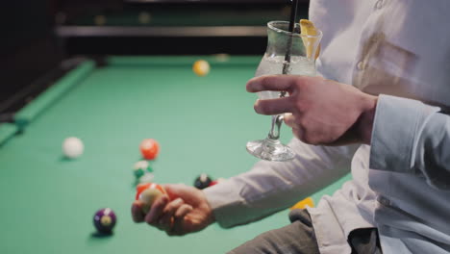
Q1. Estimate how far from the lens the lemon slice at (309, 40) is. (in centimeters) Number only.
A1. 94.6

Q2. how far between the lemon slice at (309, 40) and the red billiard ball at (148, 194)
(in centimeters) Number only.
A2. 41.4

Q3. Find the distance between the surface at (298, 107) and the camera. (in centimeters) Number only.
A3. 89.3

